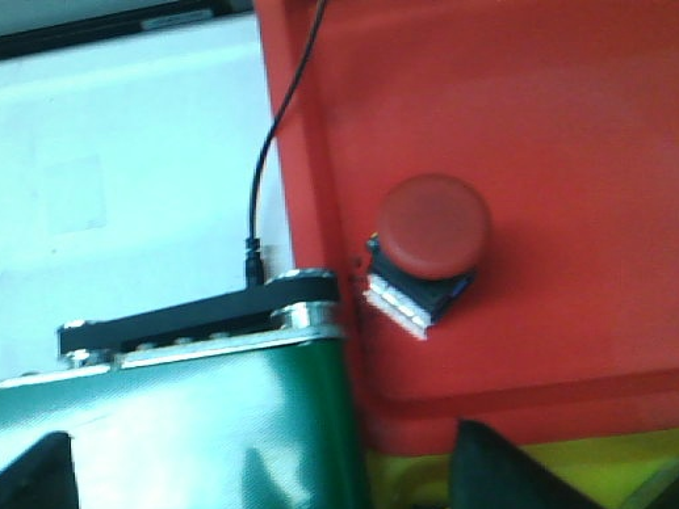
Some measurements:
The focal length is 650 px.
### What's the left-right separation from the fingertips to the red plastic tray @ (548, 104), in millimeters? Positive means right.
+131

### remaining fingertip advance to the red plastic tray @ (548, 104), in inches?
8.8

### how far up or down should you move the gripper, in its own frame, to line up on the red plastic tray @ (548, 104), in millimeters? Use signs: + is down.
-49

